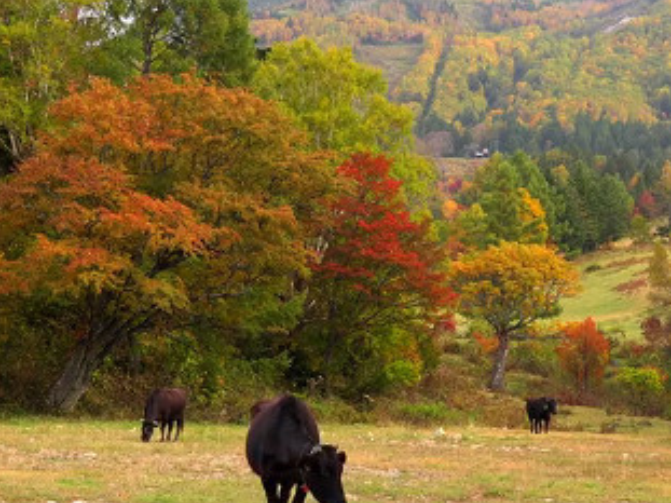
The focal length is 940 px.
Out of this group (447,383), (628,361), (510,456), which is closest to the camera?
(510,456)

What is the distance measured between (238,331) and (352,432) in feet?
28.9

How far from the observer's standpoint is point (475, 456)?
22.6 metres

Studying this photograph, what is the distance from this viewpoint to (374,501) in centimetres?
1436

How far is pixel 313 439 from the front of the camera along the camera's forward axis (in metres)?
11.2

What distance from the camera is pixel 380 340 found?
44.7 meters

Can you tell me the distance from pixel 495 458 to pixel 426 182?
107 ft

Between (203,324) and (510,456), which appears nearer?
(510,456)

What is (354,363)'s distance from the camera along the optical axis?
148ft

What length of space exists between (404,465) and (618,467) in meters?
5.08

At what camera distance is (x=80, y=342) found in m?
33.6

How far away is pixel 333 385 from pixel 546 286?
942 inches

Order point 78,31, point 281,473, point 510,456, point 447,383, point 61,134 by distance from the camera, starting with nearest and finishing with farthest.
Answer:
point 281,473 < point 510,456 < point 61,134 < point 78,31 < point 447,383

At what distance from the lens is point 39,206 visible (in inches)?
1176

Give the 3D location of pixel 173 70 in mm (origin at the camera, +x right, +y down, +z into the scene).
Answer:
(-7536, -8434, 44170)

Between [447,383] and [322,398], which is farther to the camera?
[447,383]

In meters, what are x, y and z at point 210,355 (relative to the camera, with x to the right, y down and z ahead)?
(-4.85, 4.02, 36.42)

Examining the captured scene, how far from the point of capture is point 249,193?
33366mm

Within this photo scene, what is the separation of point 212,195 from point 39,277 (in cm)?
609

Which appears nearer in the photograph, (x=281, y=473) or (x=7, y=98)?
(x=281, y=473)

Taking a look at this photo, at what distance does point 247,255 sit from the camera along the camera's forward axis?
32.9m

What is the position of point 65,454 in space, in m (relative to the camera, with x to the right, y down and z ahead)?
(-5.47, 4.12, 19.04)

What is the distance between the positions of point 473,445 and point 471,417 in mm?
15284
